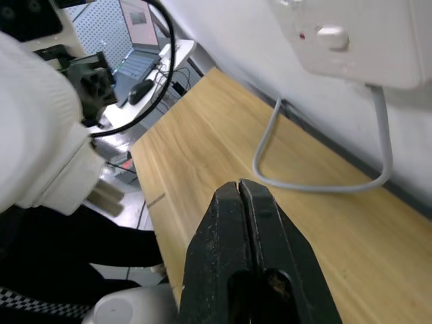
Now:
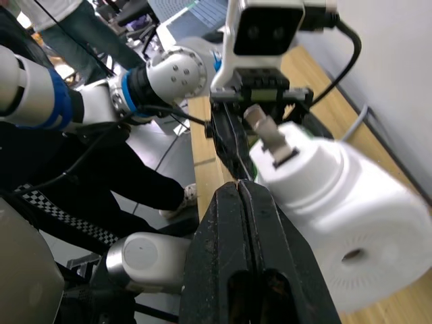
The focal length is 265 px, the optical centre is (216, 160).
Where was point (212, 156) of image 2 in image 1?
[152, 185]
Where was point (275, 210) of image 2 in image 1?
on the gripper
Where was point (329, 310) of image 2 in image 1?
on the gripper
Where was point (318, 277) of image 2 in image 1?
on the gripper
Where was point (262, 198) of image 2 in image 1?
on the gripper
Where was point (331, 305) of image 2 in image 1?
on the gripper
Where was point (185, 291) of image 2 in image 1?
on the gripper
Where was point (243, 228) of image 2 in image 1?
on the gripper
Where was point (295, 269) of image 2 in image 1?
on the gripper
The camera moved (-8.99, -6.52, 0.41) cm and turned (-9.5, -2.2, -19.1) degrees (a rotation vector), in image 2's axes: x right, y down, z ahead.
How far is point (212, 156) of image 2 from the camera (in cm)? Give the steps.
In image 1: (152, 185)
Lens distortion: small
Without the rotation = (152, 185) rotated by (9.5, 2.2, 19.1) degrees = (165, 121)
Shift in x = 165 - 212 = -47 px
Pixels from centre = 165 - 216 = -51 px
Depth = (focal length * move right - pixels from centre * move ahead) / shift = (265 * (-8.99) - (-51) * 0.41) / (-47) = (-2382.35 - (-20.91)) / (-47) = -2361.44 / (-47) = 50.2 cm
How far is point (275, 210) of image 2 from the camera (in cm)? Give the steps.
In image 1: it moves with the camera, so can't triangulate
Estimated depth ≈ 7.2 cm
